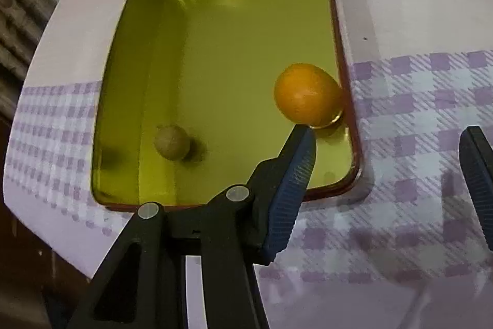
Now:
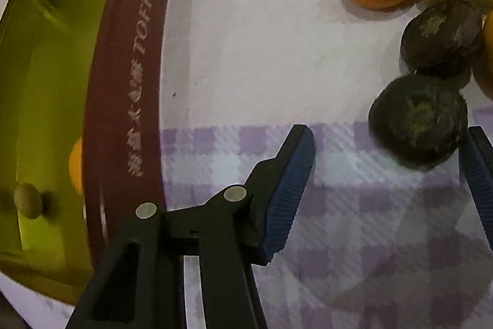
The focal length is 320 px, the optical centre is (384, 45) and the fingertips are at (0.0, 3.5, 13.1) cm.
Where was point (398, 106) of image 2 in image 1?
out of view
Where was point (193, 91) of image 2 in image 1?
[380, 37]
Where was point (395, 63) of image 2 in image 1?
out of view
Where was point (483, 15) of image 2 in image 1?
out of view
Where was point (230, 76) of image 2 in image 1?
[412, 26]
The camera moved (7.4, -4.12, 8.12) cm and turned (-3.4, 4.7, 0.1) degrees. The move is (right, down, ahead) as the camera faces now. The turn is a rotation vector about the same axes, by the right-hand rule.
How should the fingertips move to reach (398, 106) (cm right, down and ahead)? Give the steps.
In image 1: out of view, so can't triangulate
Depth ≈ 11.4 cm
Right of the camera = (x − centre x) × depth / focal length = (398 − 384) × 11.4 / 320 = 0.5 cm
Down from the camera = (y − centre y) × depth / focal length = (106 − 45) × 11.4 / 320 = 2.2 cm
Offset = (right, down, depth) − fingertips = (0.5, 2.2, 11.4) − (0.0, 3.5, 13.1) = (0.5, -1.3, -1.7) cm
Between the fingers? maybe
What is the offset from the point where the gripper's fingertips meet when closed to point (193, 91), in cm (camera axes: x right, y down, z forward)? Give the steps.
In image 1: (380, 37)
Lens distortion: too large to triangulate
Depth ≈ 13.6 cm
Right of the camera ≈ -9.4 cm
Down from the camera ≈ 2.2 cm
Offset = (right, down, depth) − fingertips = (-9.4, 2.2, 13.6) − (0.0, 3.5, 13.1) = (-9.4, -1.3, 0.5) cm
Between the fingers? no
